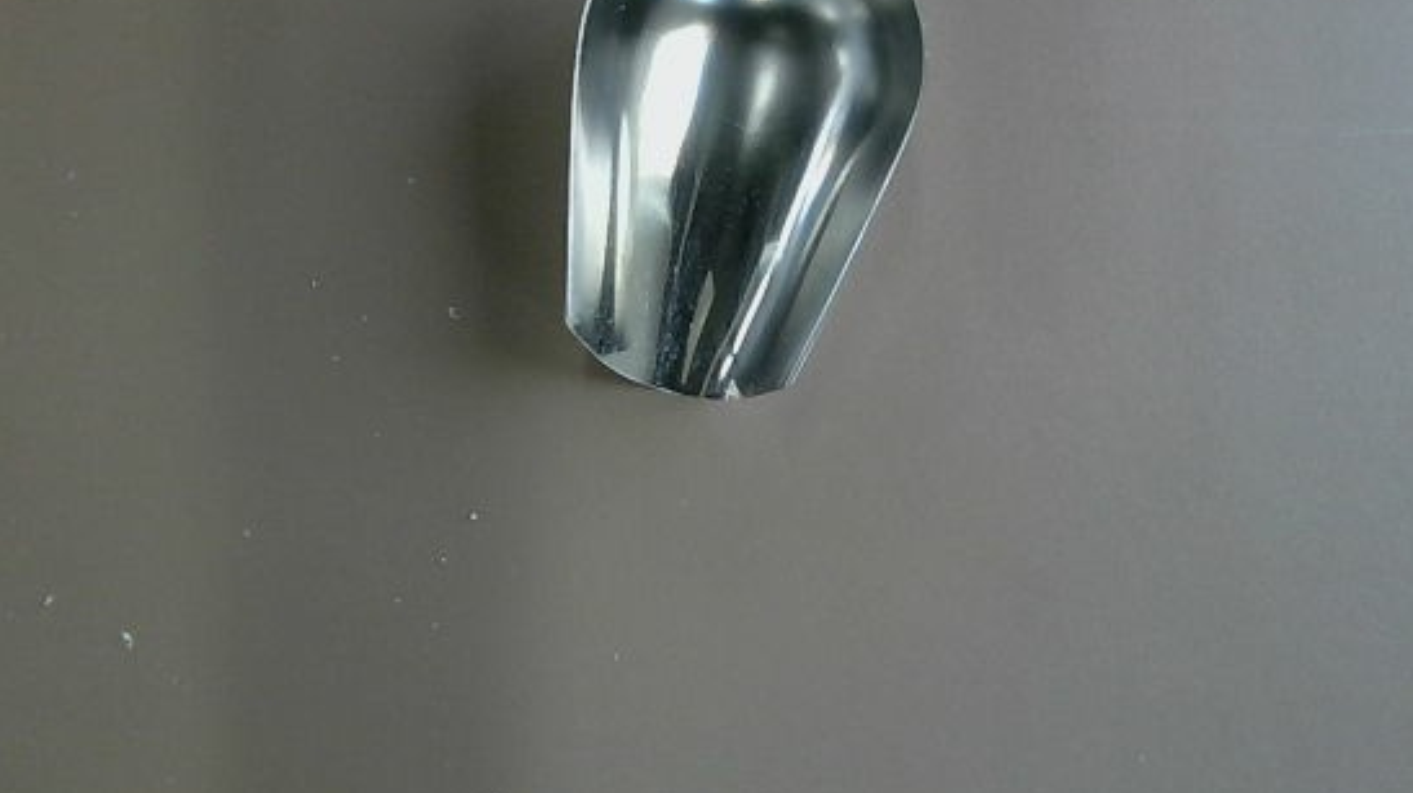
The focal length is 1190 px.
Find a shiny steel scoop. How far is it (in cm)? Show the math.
Position in the image: (747, 86)
Endpoints: (580, 48), (921, 60)
Span in the image = √((921 − 580)² + (60 − 48)²) = 341 px
True span ≈ 9.4 cm
Distance from the camera = focal length × true span ÷ span in the image = 1190 × 9.4 ÷ 341 = 32.8 cm
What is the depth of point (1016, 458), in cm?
36.3
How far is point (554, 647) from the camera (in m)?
0.363
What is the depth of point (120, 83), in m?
0.368
